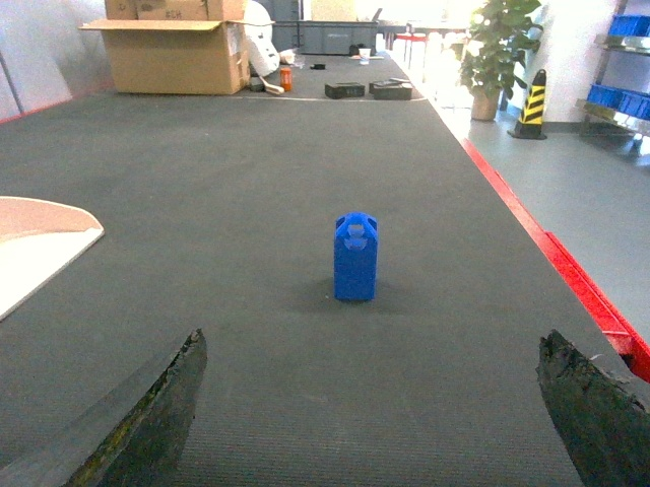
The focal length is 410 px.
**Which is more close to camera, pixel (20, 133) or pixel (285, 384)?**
pixel (285, 384)

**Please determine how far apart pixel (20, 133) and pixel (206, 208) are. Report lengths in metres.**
0.797 meters

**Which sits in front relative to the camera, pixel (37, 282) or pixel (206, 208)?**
pixel (37, 282)

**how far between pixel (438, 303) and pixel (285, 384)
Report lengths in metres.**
0.197 meters

